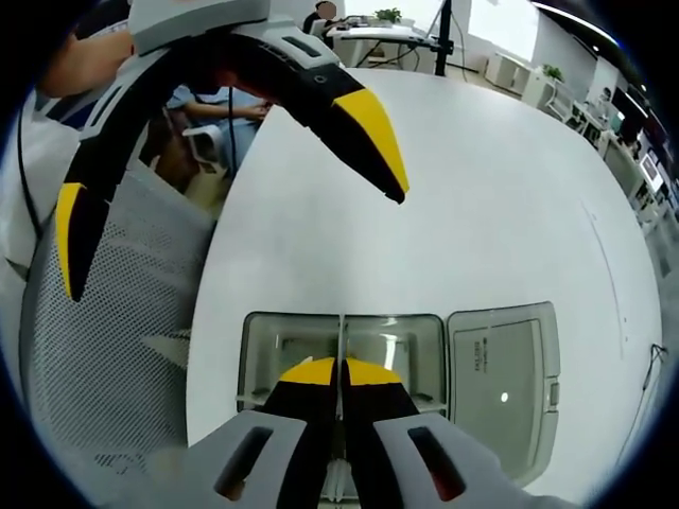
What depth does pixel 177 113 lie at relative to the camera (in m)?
0.667

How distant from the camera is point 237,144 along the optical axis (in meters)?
0.734

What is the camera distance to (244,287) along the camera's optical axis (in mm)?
179

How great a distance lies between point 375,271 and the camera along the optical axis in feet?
0.587

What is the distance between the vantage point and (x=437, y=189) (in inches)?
8.54

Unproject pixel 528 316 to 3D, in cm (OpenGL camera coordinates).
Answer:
(14.6, -4.4, -12.4)

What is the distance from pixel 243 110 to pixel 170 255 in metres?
0.894

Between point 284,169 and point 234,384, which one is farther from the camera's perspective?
point 284,169

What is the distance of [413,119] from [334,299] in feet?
0.983

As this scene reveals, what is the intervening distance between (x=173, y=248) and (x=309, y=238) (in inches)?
5.37

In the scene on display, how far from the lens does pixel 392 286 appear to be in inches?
6.79

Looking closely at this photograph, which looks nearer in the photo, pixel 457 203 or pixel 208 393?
pixel 208 393

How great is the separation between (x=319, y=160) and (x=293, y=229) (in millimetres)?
101

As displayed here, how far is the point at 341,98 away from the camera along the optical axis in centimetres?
7.2

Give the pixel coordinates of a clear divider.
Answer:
(342, 337)

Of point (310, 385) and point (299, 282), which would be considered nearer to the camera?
point (310, 385)

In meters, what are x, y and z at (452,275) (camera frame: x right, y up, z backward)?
(0.095, -0.013, -0.173)

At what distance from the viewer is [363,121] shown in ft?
0.244
